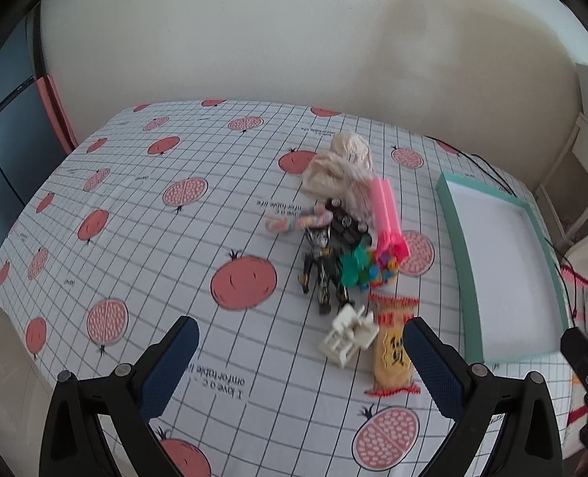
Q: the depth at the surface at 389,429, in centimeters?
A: 15.6 cm.
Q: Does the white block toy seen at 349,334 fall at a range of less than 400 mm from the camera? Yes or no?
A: Yes.
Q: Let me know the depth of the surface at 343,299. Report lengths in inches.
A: 8.8 in.
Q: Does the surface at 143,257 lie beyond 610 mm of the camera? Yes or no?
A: No.
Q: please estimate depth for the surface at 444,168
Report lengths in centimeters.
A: 38.2 cm.
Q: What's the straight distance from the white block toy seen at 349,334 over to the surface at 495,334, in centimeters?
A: 20.6 cm.
